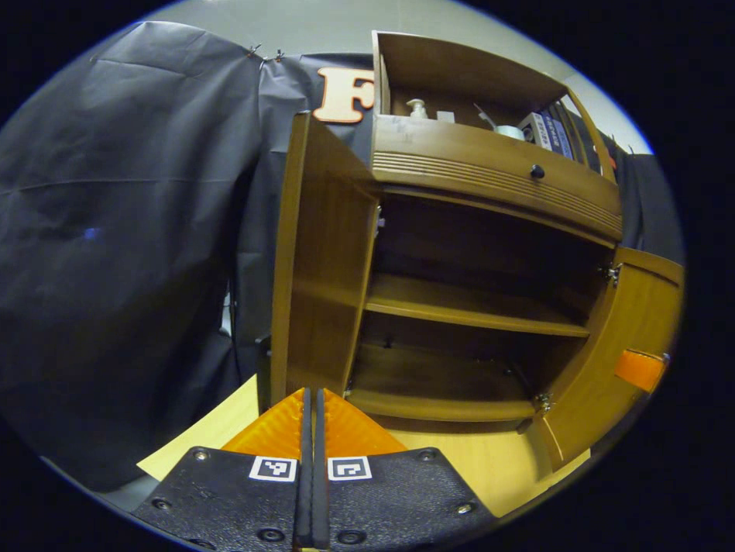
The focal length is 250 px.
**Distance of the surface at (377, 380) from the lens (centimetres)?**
Roughly 56.3 cm

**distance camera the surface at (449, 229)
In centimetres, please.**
Roughly 63.5 cm

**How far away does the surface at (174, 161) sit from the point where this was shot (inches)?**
Roughly 13.7 in

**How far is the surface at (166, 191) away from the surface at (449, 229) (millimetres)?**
Roughly 682 mm

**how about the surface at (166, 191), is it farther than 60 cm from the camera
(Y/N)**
N

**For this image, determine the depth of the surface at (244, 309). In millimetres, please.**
Roughly 718 mm

